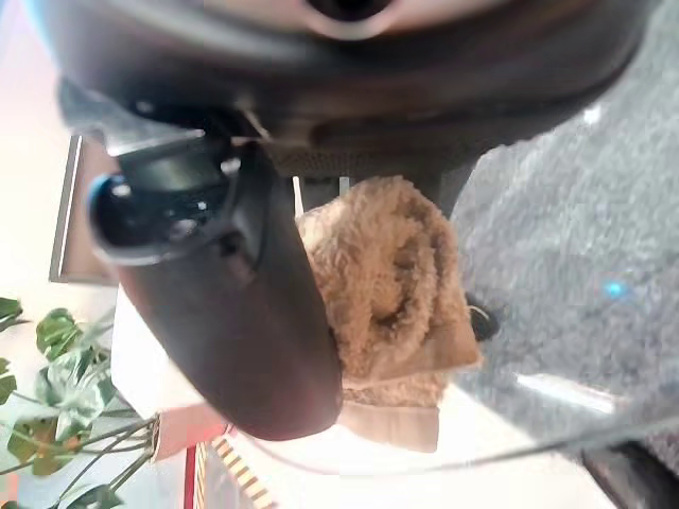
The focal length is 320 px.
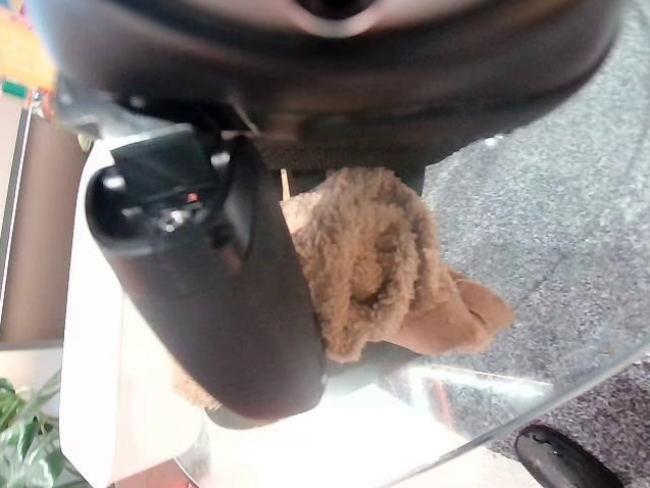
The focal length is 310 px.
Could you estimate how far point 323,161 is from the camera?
79 millimetres
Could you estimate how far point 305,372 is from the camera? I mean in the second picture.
85 millimetres
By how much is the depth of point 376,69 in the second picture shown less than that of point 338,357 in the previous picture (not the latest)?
27 millimetres
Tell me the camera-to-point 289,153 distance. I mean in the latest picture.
75 millimetres
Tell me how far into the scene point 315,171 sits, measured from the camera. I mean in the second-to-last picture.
76 millimetres
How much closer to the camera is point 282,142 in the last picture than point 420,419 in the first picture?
32 millimetres
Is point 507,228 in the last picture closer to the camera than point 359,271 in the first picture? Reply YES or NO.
NO
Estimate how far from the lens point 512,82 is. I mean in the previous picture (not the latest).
51 millimetres
